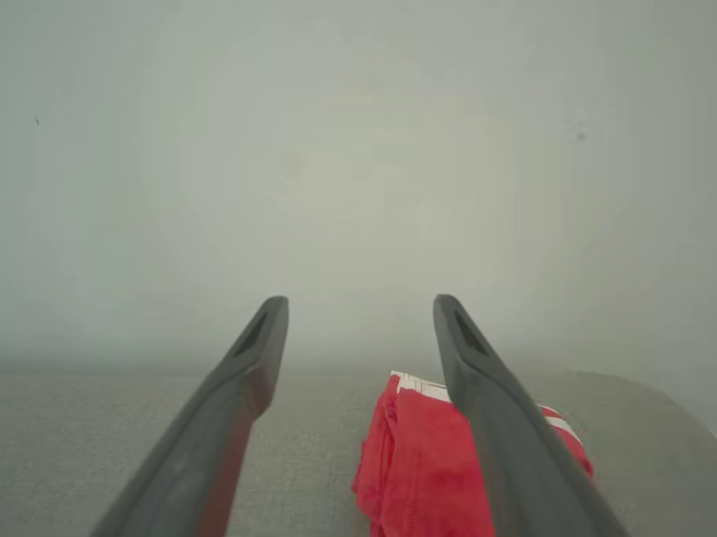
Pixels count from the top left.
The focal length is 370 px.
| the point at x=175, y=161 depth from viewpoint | 363 millimeters |
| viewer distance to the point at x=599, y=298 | 446 millimeters |
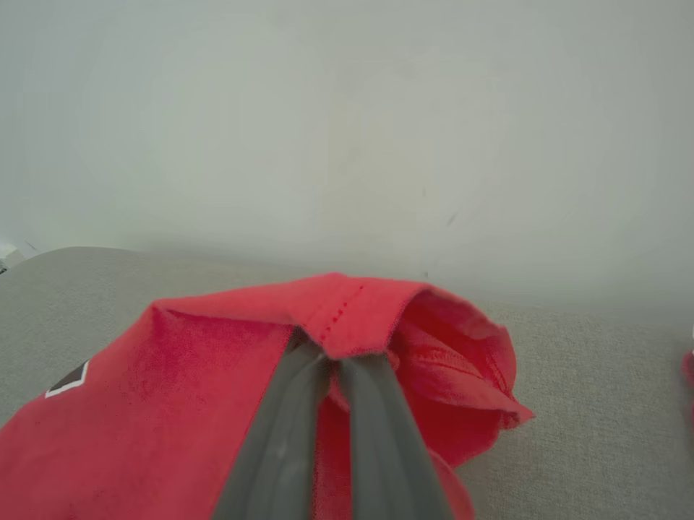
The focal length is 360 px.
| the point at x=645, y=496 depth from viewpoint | 169 millimeters |
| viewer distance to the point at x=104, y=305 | 317 millimeters |
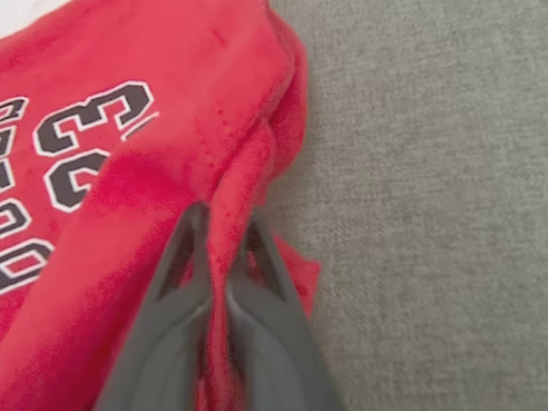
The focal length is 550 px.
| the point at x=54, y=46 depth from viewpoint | 150 millimeters |
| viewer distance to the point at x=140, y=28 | 142 millimeters |
